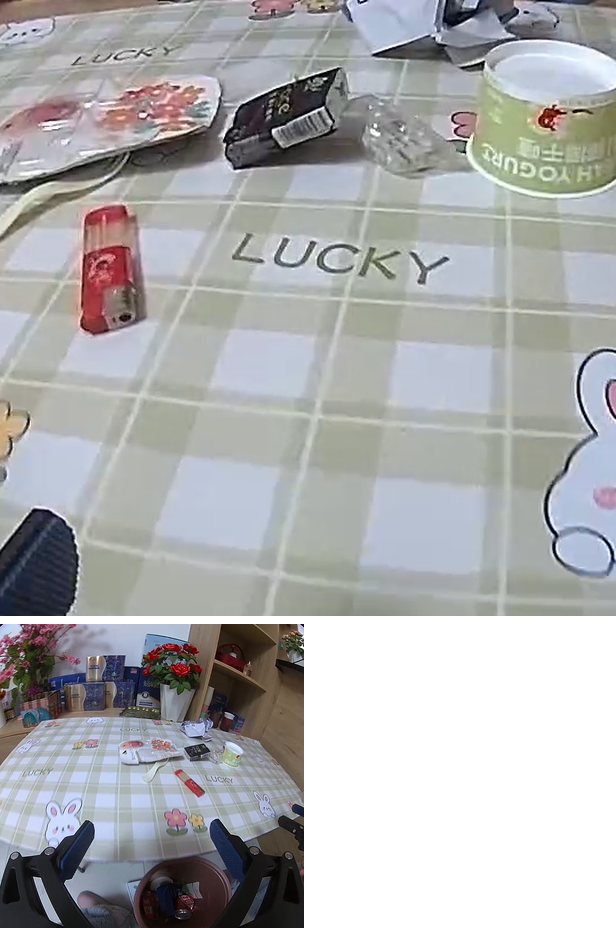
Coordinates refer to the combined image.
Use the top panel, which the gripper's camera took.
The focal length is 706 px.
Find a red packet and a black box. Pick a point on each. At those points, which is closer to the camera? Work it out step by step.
Red packet: at (110, 271), depth: about 28.9 cm
Black box: at (287, 115), depth: about 34.3 cm
Comparison: 28.9 < 34.3
Closer: red packet
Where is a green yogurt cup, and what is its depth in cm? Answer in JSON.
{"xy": [548, 127], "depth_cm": 31.1}
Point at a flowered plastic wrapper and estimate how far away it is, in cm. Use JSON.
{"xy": [99, 127], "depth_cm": 38.9}
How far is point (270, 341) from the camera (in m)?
0.267
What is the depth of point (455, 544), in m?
0.202
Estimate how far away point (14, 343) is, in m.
0.274
